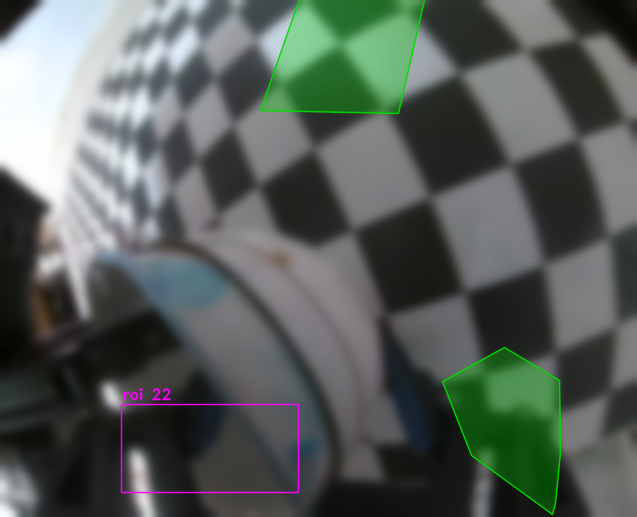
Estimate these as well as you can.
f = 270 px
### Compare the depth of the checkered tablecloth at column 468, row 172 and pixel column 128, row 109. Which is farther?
pixel column 128, row 109

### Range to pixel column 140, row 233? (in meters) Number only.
0.22

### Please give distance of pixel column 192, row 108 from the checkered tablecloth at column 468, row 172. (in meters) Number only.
0.17

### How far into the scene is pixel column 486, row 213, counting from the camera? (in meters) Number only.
0.10

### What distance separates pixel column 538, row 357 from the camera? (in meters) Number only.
0.09

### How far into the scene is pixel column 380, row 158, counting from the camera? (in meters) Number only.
0.11

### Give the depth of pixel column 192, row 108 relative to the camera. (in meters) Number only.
0.16

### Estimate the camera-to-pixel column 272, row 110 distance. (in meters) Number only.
0.13

